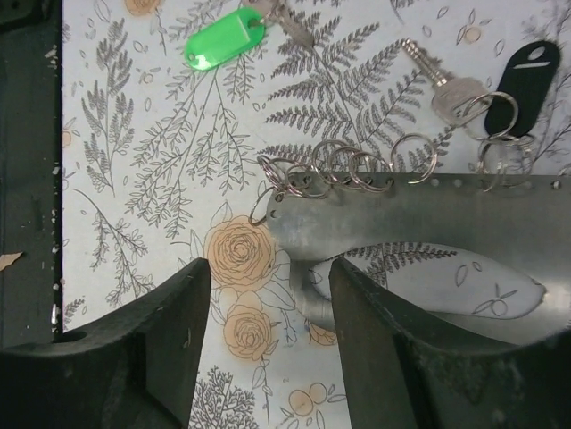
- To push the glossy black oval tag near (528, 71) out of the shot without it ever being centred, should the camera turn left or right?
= left
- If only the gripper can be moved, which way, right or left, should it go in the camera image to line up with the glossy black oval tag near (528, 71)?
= right
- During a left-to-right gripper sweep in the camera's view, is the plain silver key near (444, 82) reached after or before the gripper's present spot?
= after
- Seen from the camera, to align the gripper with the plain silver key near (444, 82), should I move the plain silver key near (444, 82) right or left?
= left
